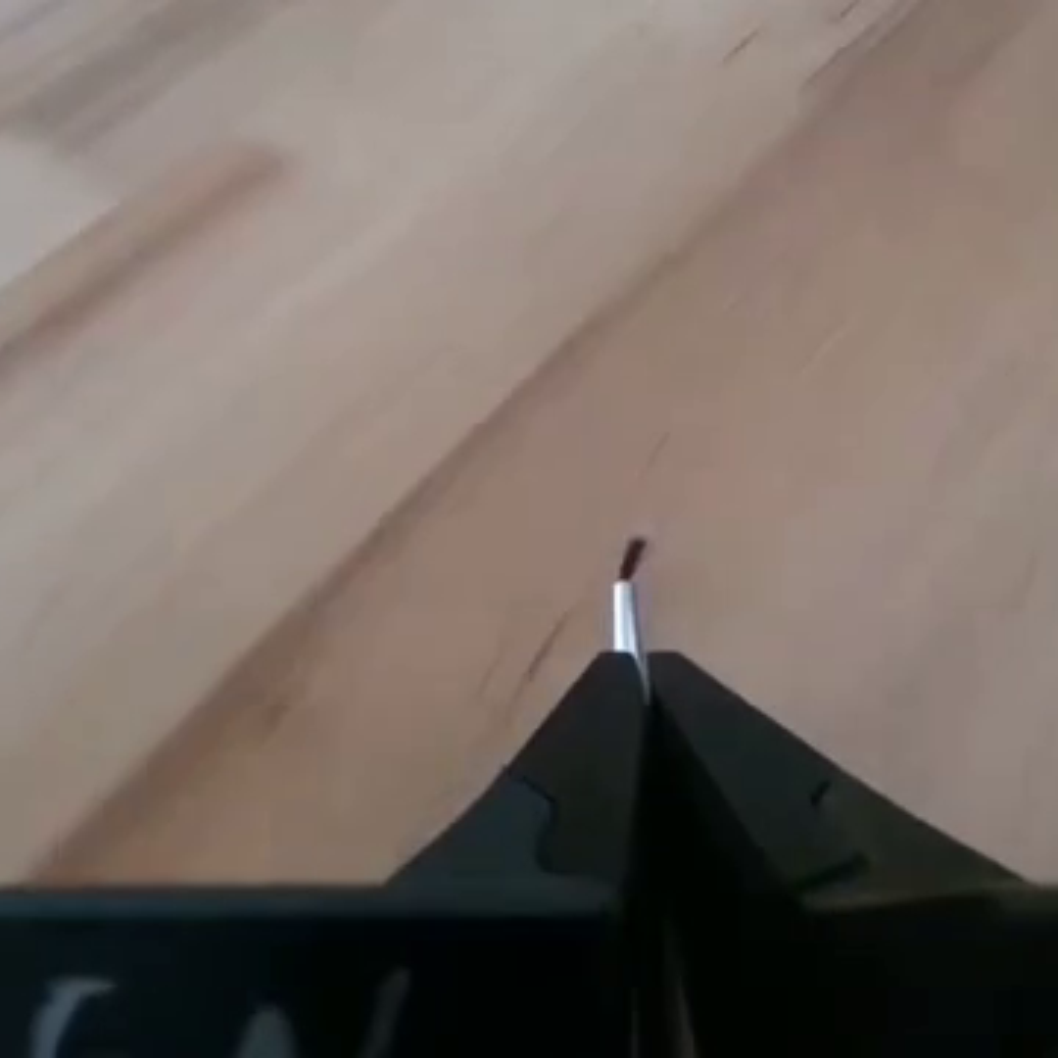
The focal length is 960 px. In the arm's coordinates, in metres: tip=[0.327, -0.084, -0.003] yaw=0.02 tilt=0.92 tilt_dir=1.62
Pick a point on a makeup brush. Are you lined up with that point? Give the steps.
Makeup brush: pixel (627, 601)
Going straight down, the gripper lands at: (645, 740)
Error right in the picture: about -0.001 m
Error up in the picture: about 0.019 m
Picture right, in the arm's axes = (cos(yaw), sin(yaw)) = (cos(0.02), sin(0.02)) = (1.000, 0.020)
Picture up, in the arm's axes = (-sin(yaw), cos(yaw)) = (-0.020, 1.000)
Move = error right * picture right + error up * picture up = -0.001 * (1.000, 0.020) + 0.019 * (-0.020, 1.000) = (-0.001, 0.019) m
Target = tip + move = (0.327, -0.084) + (-0.001, 0.019) = (0.326, -0.065) m
Length of the move = sqrt((-0.001)^2 + 0.019^2) = 0.019 m
Lined up (within 0.02 m)? 0.019 < 0.02, so yes
